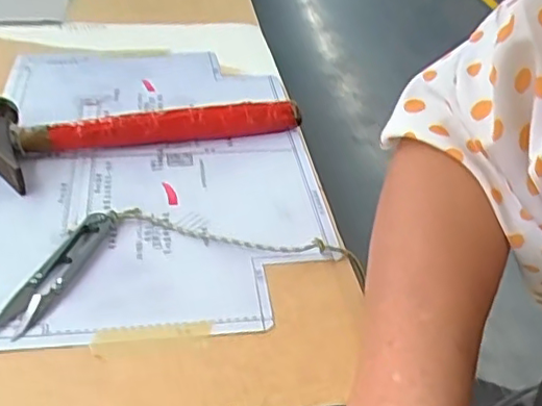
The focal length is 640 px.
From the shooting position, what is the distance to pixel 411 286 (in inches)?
12.20

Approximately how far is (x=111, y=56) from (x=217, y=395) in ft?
1.363

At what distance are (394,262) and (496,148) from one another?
7.6cm

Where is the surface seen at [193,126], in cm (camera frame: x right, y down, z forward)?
(-6.2, -6.1, 51.7)

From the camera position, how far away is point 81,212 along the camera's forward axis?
42.9 cm

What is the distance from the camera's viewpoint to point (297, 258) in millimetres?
417

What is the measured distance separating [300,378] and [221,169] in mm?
203

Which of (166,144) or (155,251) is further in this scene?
(166,144)

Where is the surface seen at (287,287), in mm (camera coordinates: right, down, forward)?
(10, 53, 403)

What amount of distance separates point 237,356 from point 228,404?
33mm

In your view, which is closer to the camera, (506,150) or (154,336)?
(506,150)

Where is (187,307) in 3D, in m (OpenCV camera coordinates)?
(-0.048, 0.061, 0.375)

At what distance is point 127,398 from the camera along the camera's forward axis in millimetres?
333

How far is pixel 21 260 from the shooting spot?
404 mm

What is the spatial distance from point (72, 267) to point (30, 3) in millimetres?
497

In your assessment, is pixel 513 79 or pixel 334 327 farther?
pixel 334 327

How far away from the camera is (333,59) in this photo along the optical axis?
2.384 m

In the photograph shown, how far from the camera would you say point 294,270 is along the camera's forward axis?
1.355 feet

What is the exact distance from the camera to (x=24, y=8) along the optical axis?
31.30 inches

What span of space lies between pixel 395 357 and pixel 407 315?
0.071ft

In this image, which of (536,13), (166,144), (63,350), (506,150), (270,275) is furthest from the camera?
(166,144)

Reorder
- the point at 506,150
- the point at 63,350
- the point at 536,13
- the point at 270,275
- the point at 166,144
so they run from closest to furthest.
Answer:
the point at 536,13 < the point at 506,150 < the point at 63,350 < the point at 270,275 < the point at 166,144

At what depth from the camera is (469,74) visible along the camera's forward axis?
1.151 feet
